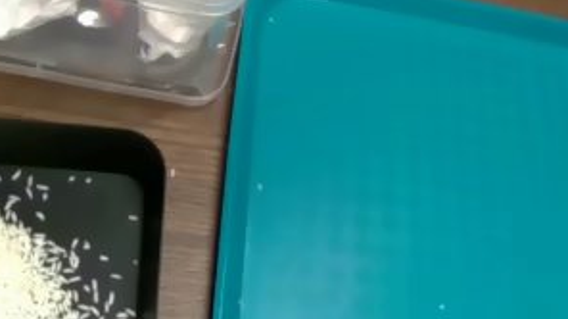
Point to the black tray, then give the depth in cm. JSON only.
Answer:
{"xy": [123, 227], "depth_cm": 35.6}

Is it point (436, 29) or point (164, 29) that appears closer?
point (164, 29)

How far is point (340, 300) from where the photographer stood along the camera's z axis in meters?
0.368

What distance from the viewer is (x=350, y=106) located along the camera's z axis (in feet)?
1.396

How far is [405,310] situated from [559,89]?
0.726 ft

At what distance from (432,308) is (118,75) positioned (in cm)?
24.0

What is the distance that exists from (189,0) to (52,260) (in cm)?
15.8

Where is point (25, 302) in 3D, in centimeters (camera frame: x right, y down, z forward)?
(-13.7, 7.6, 32.4)

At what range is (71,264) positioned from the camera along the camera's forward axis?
339mm

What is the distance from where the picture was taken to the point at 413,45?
1.511 feet

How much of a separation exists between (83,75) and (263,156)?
12.2 cm

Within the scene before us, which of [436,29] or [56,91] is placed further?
[436,29]

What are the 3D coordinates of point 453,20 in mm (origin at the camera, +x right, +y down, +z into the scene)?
(127, -104, 476)

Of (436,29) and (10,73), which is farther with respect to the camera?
(436,29)

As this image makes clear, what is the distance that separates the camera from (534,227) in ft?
1.381

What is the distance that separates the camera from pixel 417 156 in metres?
0.422

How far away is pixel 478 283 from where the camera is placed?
394 millimetres

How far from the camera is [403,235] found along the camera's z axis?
39.5cm
